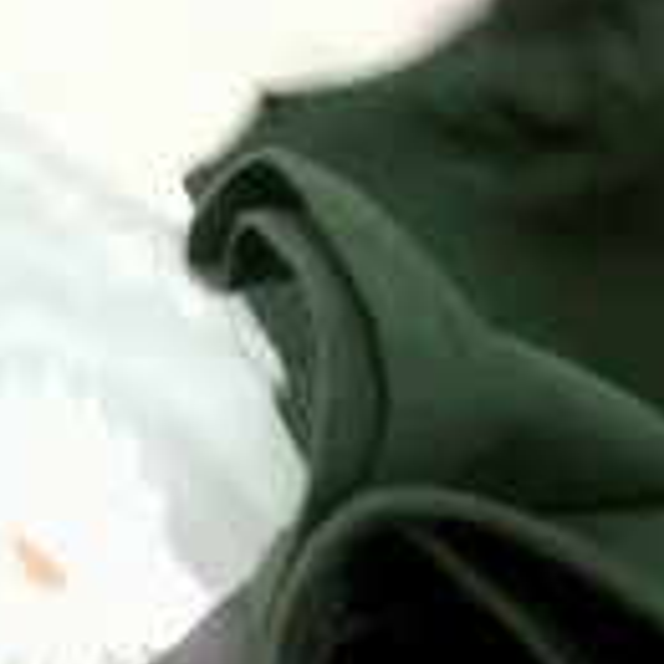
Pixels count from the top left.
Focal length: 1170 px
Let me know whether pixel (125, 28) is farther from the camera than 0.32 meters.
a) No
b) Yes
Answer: b
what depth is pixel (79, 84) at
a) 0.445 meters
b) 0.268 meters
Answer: a
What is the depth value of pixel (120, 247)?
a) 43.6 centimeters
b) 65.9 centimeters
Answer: a
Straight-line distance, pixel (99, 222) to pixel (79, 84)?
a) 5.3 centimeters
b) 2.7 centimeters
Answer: a
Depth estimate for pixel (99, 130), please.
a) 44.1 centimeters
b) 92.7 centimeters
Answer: a
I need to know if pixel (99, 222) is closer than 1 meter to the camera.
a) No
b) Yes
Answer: b
